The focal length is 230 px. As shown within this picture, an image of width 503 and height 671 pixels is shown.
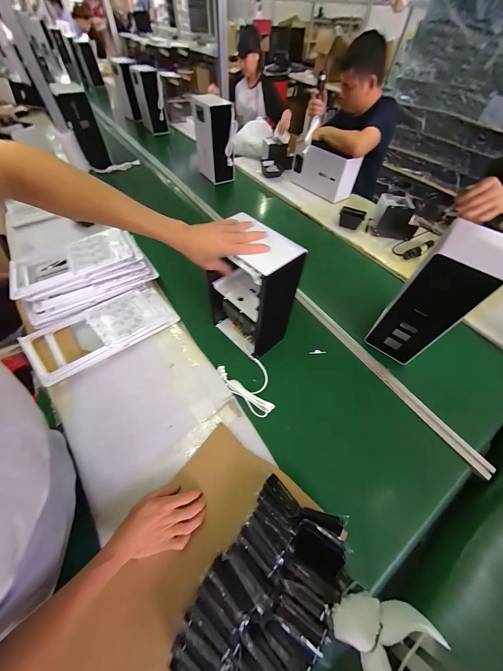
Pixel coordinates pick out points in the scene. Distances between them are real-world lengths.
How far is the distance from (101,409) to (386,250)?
128.3 centimetres

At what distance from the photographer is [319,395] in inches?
27.49

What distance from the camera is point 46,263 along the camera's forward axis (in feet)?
2.65

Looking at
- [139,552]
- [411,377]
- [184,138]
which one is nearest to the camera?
[139,552]

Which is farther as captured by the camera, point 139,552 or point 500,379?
point 500,379

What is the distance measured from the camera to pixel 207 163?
151.4 centimetres

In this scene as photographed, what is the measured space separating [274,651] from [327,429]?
413mm

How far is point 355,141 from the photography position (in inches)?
45.69

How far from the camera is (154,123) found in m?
2.02

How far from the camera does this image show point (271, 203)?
4.598 feet

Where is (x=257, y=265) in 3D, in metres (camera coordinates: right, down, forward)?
(0.011, -0.139, 0.462)

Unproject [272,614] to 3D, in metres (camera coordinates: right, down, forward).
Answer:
(0.034, 0.450, 0.373)

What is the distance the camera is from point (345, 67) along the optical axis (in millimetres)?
1164

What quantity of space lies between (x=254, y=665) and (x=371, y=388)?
0.58 meters

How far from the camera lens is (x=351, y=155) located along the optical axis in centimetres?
121.1

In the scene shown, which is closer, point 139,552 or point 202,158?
point 139,552

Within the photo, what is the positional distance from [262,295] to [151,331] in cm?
42.3

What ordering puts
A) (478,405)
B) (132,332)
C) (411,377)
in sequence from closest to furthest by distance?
(132,332), (478,405), (411,377)

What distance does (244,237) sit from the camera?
48.3 cm

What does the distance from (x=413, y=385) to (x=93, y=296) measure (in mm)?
1238

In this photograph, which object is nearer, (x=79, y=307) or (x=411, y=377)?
(x=79, y=307)

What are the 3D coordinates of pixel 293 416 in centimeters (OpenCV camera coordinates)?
(12.5, 23.9, 68.3)

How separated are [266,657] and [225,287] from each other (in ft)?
2.29
